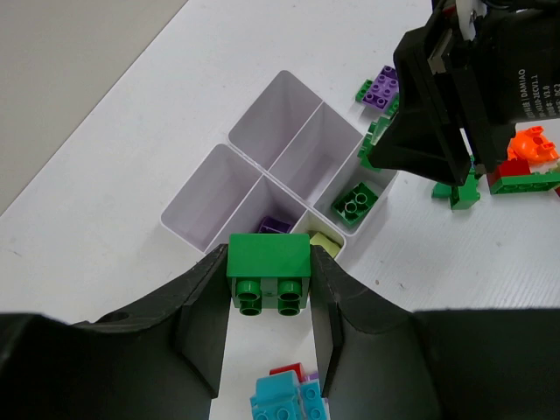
The spot at [412, 185]: more than 200 millimeters from the lens or not? yes
Is the spot at [410, 109] or is the spot at [129, 40] the farther one from the camera? the spot at [129, 40]
Taking 200 millimeters as the threshold, is the spot at [252, 210] beyond it from the camera? yes
Guess how far the spot at [383, 227] is from the lens. 410 millimeters
The spot at [388, 406] — depth? 49 millimeters
